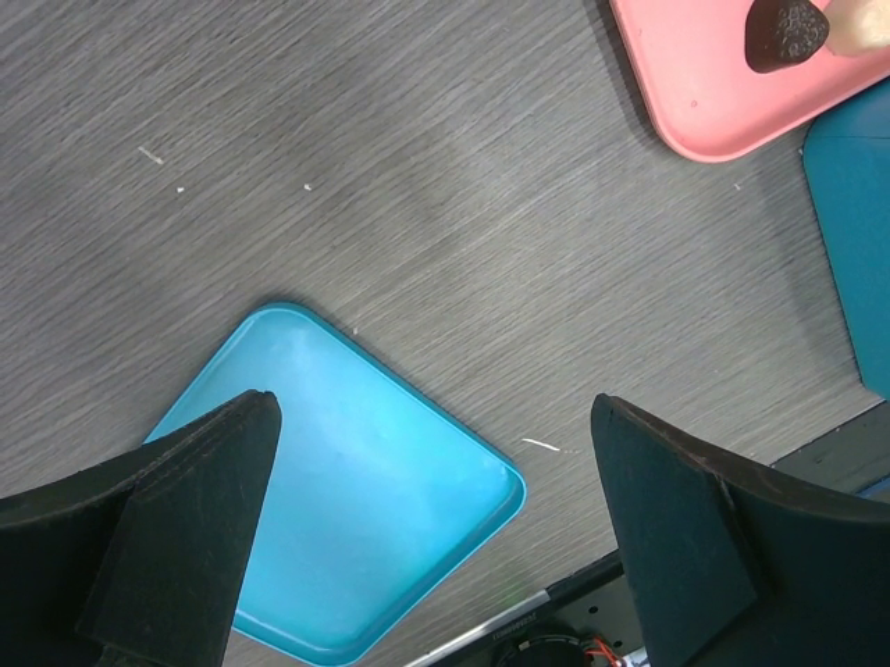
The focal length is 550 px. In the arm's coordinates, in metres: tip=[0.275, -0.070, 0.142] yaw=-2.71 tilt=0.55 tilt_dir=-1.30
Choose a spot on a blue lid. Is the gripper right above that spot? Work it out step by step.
Blue lid: at (384, 493)
Where the gripper would land: (411, 288)
Gap right in the image ≈ -0.018 m
Gap up in the image ≈ -0.120 m
Image right, in the arm's axes = (cos(yaw), sin(yaw)) = (cos(-2.71), sin(-2.71)) = (-0.908, -0.418)
Image up, in the arm's axes = (-sin(yaw), cos(yaw)) = (0.418, -0.908)
Move = gap right × image right + gap up × image up = -0.018 × (-0.908, -0.418) + (-0.120) × (0.418, -0.908) = (-0.034, 0.116) m
Target = tip + move = (0.275, -0.070) + (-0.034, 0.116) = (0.241, 0.046) m
Length of the move = √((-0.034)² + 0.116²) = 0.121 m
Lined up (within 0.02 m)? 0.121 ≥ 0.02, so no
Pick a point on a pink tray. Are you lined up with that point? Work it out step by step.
Pink tray: at (715, 110)
Where the gripper would land: (411, 288)
Gap right in the image ≈ 0.143 m
Gap up in the image ≈ 0.083 m
Image right, in the arm's axes = (cos(yaw), sin(yaw)) = (cos(-2.71), sin(-2.71)) = (-0.908, -0.418)
Image up, in the arm's axes = (-sin(yaw), cos(yaw)) = (0.418, -0.908)
Move = gap right × image right + gap up × image up = 0.143 × (-0.908, -0.418) + 0.083 × (0.418, -0.908) = (-0.095, -0.135) m
Target = tip + move = (0.275, -0.070) + (-0.095, -0.135) = (0.180, -0.205) m
Length of the move = √((-0.095)² + (-0.135)²) = 0.165 m
Lined up (within 0.02 m)? 0.165 ≥ 0.02, so no
